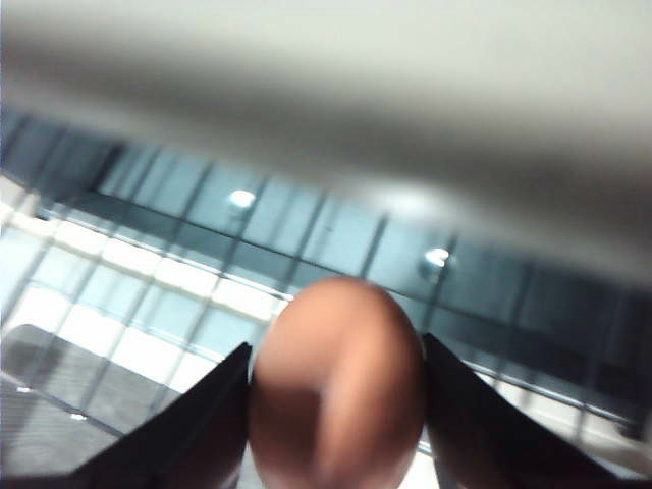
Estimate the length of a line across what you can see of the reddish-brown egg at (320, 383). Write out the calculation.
Physical span ≈ 3.8 cm
Endpoints: (253, 383), (422, 383)
Span in pixels = 422 - 253 = 169 px
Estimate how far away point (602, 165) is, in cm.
16.0
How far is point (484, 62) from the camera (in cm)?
15.0
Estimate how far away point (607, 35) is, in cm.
13.6
